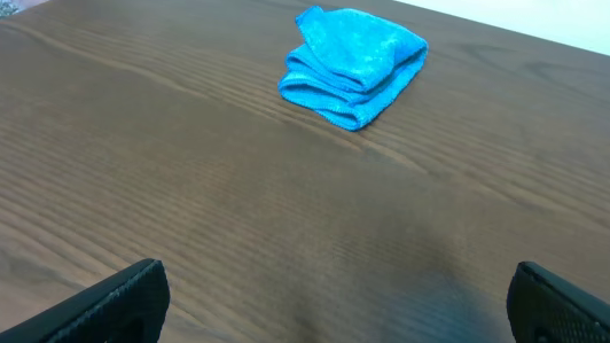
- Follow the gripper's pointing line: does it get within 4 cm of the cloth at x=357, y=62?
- yes
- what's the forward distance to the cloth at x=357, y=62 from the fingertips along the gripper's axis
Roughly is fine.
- 30 cm
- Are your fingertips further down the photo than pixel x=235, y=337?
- no
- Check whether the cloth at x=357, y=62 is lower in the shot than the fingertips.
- no
